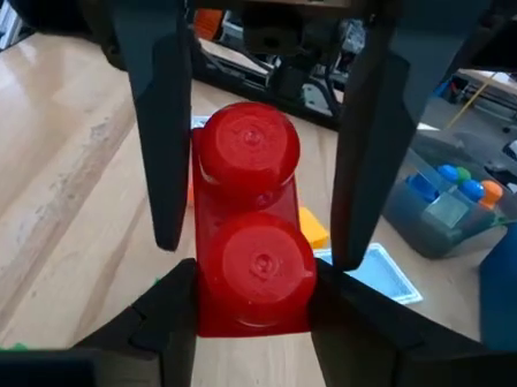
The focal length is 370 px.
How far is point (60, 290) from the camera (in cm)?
24.7
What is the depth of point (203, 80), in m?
0.55
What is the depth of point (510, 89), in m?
1.88
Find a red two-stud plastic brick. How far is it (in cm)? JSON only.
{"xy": [249, 219], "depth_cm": 8.9}
